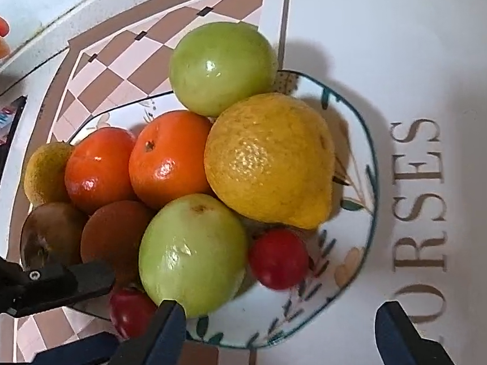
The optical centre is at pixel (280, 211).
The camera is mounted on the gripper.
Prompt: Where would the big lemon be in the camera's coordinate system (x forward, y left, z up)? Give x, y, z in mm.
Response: 142, 3, 23

